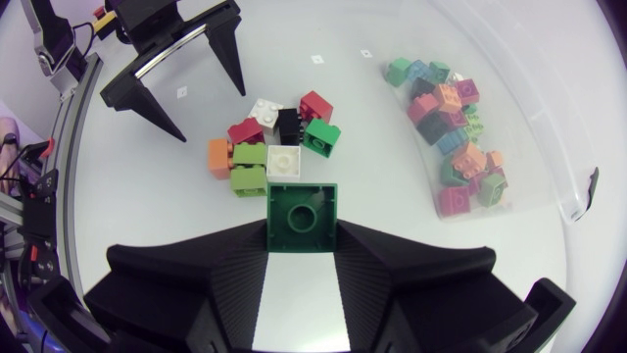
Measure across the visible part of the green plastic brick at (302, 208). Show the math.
True size ≈ 3.3 cm
Endpoints: (302, 183), (302, 252)
Size in the image = 252 − 183 = 69 px
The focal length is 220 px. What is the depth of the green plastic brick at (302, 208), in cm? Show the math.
Depth = focal length × true size ÷ size in the image = 220 × 3.3 ÷ 69 = 10.5 cm
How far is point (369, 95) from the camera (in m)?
0.28
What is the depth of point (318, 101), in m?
0.23
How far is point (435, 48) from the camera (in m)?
0.17
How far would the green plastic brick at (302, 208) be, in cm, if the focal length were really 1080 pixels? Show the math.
Depth = focal length × true size ÷ size in the image = 1080 × 3.3 ÷ 69 = 51.7 cm
